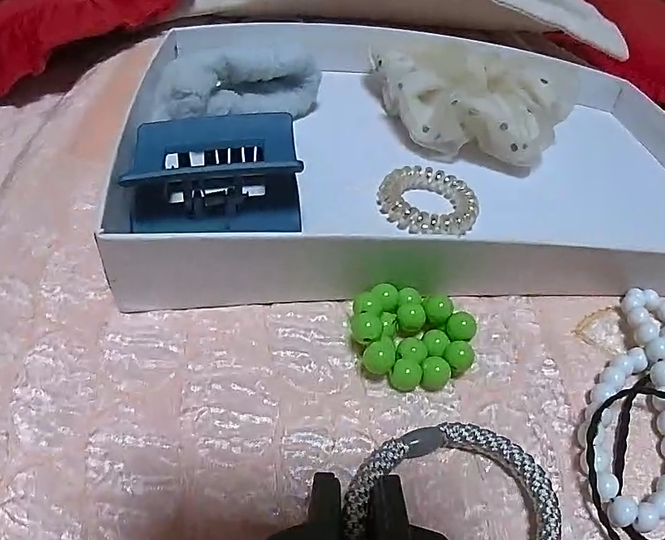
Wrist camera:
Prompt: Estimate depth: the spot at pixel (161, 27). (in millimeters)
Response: 327

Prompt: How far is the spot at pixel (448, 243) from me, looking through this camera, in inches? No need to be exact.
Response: 6

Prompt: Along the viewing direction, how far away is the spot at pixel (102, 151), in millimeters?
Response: 218

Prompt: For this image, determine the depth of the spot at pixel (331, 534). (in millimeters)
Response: 85

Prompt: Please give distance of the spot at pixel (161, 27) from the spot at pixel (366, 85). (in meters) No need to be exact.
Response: 0.16

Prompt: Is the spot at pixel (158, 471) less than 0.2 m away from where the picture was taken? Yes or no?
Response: yes

